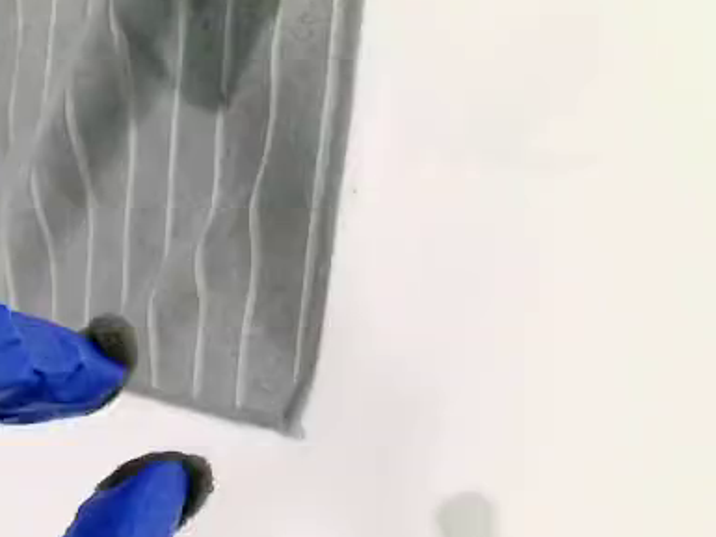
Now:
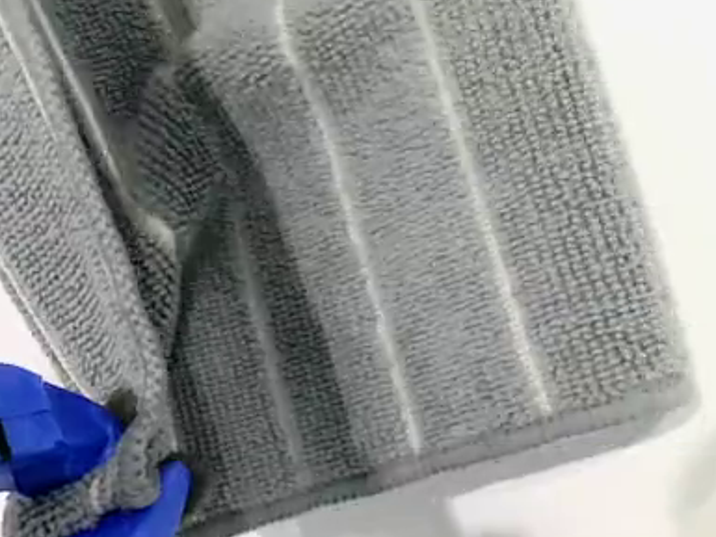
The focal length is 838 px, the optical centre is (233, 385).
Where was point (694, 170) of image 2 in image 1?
[613, 240]
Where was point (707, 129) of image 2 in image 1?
[627, 213]
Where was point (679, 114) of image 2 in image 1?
[611, 199]
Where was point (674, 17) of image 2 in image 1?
[620, 132]
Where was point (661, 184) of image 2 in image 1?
[589, 246]
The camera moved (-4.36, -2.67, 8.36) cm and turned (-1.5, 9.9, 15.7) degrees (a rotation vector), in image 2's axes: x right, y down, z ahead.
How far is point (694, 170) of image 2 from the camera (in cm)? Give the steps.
Match in image 1: (613, 240)
Lens distortion: small
Corrected for the turn = (613, 240) rotated by (1.5, -9.9, -15.7) degrees = (401, 152)
Disparity in x = 401 - 694 = -293 px
Pixels from centre = 401 - 233 = 168 px
Depth = (focal length · move right - pixels from centre · move ahead) / disparity = (838 · (-4.36) - 168 · 8.36) / (-293) = (-3653.68 - 1404.48) / (-293) = -5058.16 / (-293) = 17.3 cm
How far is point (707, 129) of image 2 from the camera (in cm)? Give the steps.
Match in image 1: (627, 213)
Lens distortion: small
Corrected for the turn = (627, 213) rotated by (1.5, -9.9, -15.7) degrees = (406, 124)
Disparity in x = 406 - 707 = -301 px
Pixels from centre = 406 - 233 = 173 px
Depth = (focal length · move right - pixels from centre · move ahead) / disparity = (838 · (-4.36) - 173 · 8.36) / (-301) = (-3653.68 - 1446.28) / (-301) = -5099.96 / (-301) = 16.9 cm
